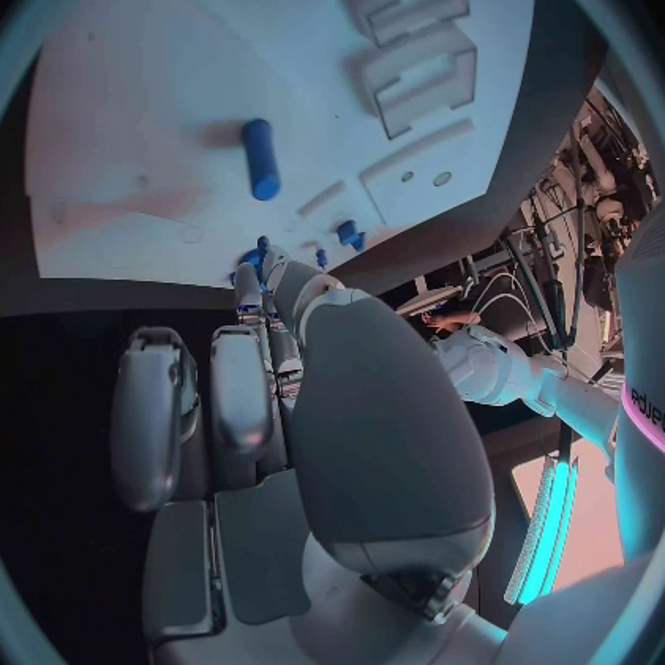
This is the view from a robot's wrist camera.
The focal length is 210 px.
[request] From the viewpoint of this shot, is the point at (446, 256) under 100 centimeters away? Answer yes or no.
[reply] Yes
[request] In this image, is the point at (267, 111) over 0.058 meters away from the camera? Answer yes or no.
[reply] Yes
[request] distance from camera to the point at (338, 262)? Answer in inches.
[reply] 14.0 inches
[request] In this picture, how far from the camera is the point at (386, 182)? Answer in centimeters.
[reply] 18.4 centimeters
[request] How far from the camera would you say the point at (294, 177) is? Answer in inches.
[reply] 6.1 inches
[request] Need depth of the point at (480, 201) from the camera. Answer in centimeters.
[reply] 27.7 centimeters
